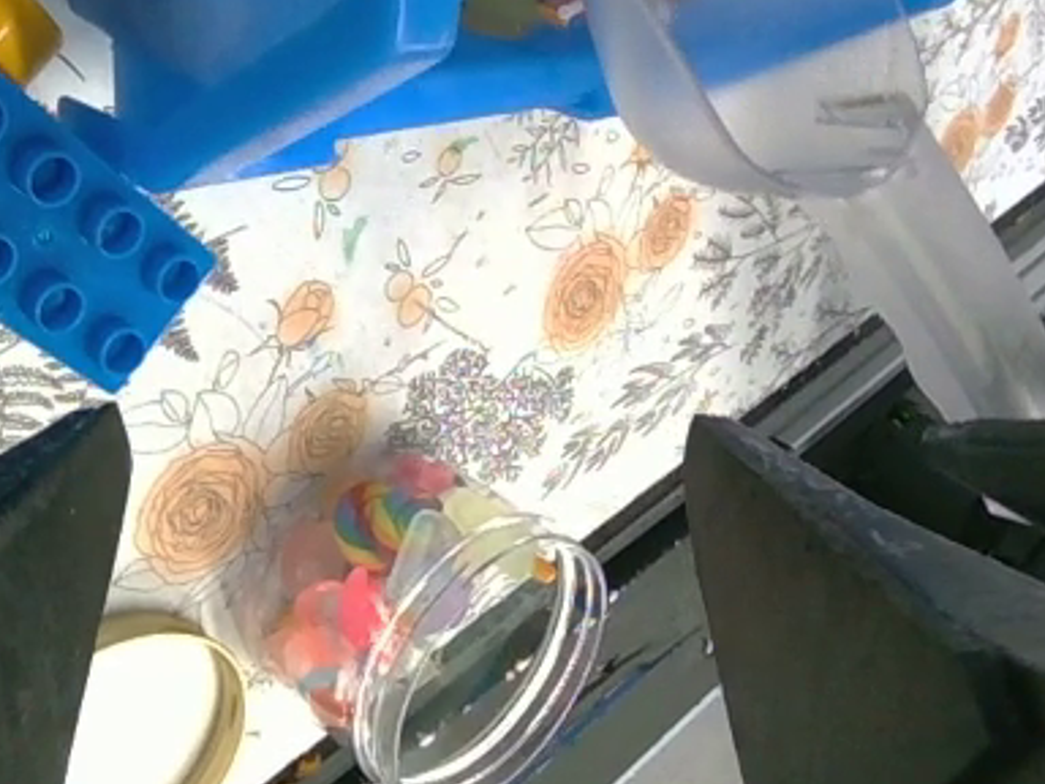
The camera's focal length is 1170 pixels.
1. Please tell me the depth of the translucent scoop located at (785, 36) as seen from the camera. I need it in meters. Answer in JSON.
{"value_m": 0.211}
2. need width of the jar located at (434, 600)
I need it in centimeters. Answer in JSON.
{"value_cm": 9.9}
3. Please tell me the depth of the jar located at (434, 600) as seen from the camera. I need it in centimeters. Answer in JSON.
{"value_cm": 30.1}
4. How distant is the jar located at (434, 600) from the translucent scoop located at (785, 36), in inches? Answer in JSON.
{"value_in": 6.6}
